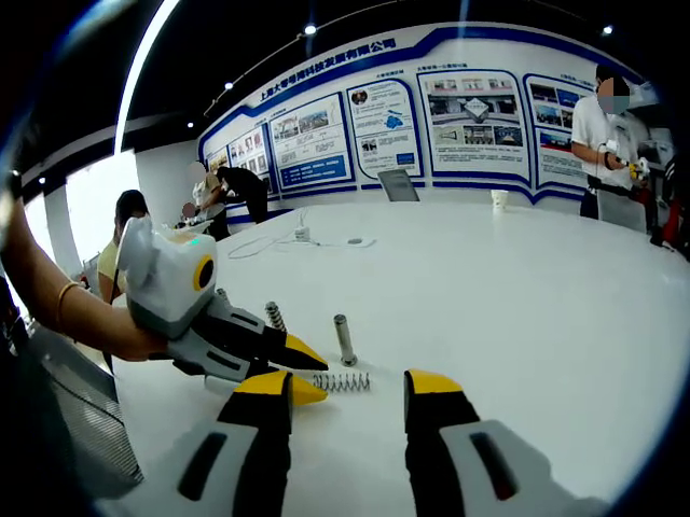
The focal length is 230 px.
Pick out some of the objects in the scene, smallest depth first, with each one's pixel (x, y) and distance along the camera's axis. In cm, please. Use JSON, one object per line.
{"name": "metal spring", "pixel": [346, 381], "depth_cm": 18.5}
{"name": "metal bolt", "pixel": [348, 358], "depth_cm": 21.1}
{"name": "metal spring", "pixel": [272, 309], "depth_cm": 23.4}
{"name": "white paper cup", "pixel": [499, 197], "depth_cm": 65.9}
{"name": "gray mesh chair", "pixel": [397, 184], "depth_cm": 138.6}

